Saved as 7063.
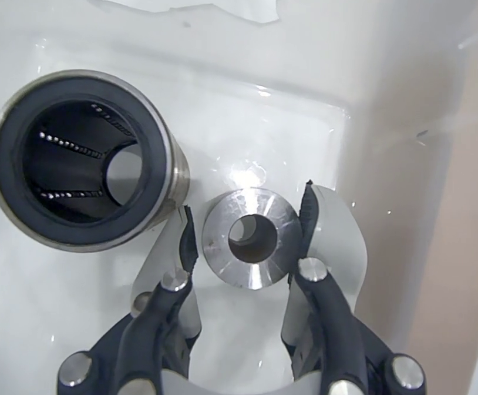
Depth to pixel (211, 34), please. 12.3 cm
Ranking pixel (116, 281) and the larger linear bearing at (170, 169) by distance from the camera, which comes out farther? Pixel (116, 281)
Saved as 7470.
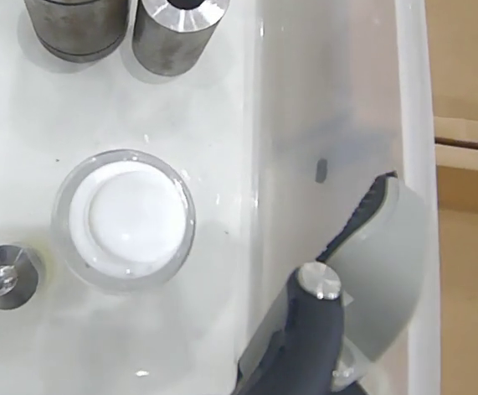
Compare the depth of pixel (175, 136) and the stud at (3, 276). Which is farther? Pixel (175, 136)
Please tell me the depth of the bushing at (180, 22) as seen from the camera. 15.9 cm
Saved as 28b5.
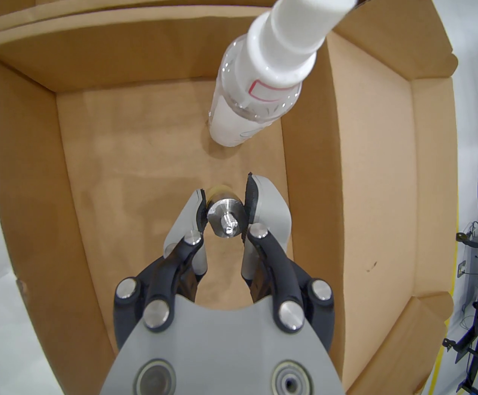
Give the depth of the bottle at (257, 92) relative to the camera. 6.9 cm
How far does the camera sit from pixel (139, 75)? 14.0 cm
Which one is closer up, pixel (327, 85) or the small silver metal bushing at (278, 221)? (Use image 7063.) The small silver metal bushing at (278, 221)
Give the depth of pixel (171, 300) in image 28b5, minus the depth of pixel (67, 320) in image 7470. -12.4 cm
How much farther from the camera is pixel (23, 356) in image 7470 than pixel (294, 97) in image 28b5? 9.9 cm
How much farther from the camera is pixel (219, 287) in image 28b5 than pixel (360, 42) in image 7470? 4.3 cm
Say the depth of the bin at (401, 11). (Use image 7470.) 13.4 cm
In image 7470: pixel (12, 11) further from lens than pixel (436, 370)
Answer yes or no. Yes
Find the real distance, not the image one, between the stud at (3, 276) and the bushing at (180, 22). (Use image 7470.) 12.3 cm
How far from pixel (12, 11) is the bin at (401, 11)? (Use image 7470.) 18.0 cm
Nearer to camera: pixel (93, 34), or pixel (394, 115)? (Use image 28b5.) Pixel (93, 34)
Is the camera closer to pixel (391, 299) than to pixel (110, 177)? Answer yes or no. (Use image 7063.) Yes
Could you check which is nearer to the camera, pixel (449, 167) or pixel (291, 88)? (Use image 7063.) Pixel (449, 167)
